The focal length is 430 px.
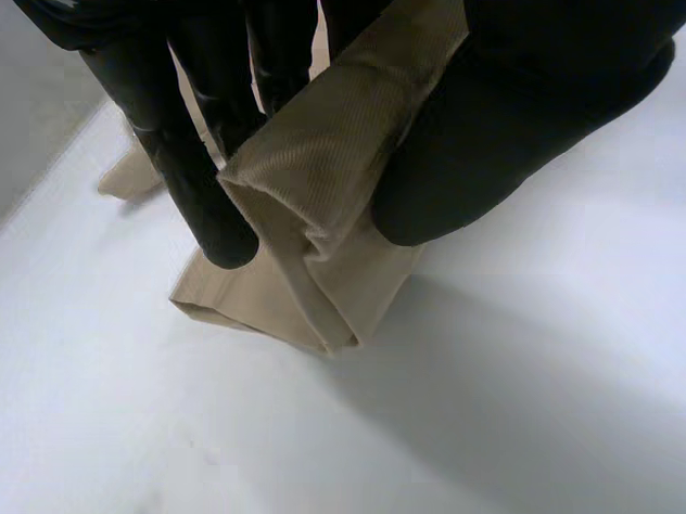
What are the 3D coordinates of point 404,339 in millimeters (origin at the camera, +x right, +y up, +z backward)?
(27, -37, -189)

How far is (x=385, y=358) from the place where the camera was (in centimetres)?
18.9

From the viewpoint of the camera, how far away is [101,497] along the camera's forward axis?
23.5 centimetres

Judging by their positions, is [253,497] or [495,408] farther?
[253,497]

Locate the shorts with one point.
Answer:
(310,204)

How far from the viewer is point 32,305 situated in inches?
16.09

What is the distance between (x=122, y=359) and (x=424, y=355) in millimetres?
217

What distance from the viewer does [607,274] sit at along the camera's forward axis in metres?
0.16

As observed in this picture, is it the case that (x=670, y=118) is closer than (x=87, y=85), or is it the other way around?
(x=670, y=118)

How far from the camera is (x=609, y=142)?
18.6 centimetres

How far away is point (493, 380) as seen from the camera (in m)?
0.16

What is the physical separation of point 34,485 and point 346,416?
0.23 m

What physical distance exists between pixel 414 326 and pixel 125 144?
46.2 cm

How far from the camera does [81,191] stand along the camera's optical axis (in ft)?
1.64

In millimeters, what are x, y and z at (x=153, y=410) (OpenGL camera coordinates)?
(-111, -90, -248)

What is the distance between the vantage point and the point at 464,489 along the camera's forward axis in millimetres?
148

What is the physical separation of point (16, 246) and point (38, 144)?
0.575 feet

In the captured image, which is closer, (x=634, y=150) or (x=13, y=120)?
(x=634, y=150)
